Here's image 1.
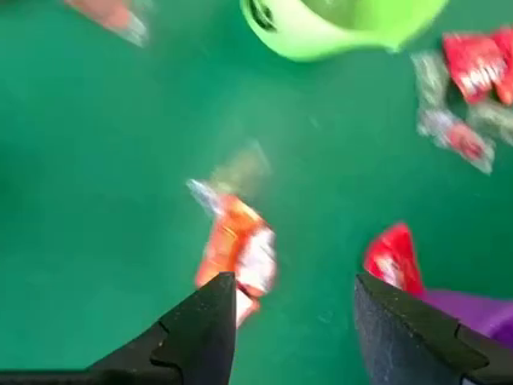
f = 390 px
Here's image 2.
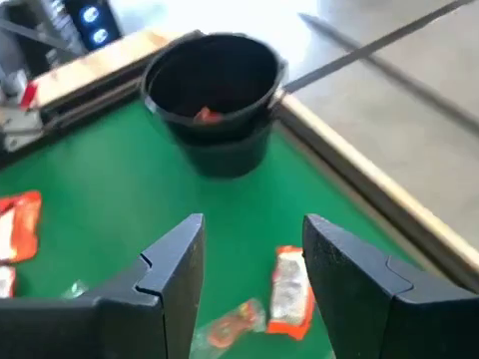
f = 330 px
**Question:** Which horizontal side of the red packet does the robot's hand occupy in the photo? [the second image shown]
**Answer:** right

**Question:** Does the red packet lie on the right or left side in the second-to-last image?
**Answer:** right

